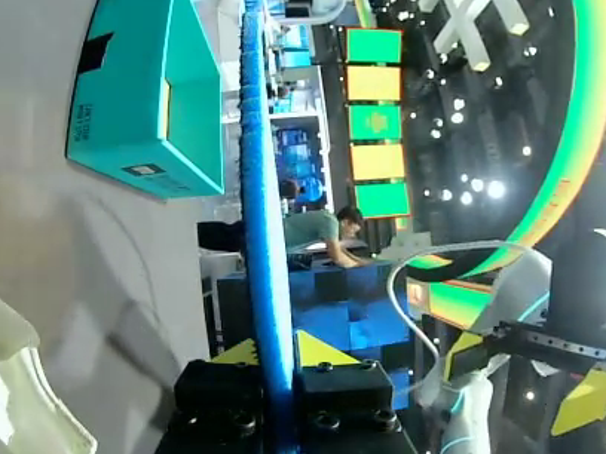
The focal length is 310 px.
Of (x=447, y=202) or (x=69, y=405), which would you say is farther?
(x=447, y=202)

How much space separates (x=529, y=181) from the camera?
4.017 metres

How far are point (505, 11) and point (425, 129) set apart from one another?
3.450 meters

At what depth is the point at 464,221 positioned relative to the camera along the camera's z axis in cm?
573.5

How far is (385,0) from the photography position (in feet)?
20.999

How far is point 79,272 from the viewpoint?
1.091ft

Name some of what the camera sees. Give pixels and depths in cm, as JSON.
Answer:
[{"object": "insole", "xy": [257, 236], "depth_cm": 6.6}]

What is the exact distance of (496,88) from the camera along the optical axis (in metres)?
4.477

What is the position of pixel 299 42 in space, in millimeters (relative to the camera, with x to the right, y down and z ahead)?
(-67, -4133, 6176)

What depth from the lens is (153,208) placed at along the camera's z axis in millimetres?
609

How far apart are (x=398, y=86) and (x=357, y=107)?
1175 millimetres

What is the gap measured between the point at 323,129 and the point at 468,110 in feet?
10.269

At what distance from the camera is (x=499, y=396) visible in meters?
4.587

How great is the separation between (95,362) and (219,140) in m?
0.526

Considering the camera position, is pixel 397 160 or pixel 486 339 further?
pixel 397 160

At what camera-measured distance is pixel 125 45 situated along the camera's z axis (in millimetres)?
317

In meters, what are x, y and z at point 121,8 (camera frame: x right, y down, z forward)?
(-0.266, -0.320, 0.319)

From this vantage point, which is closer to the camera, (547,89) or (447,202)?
(547,89)
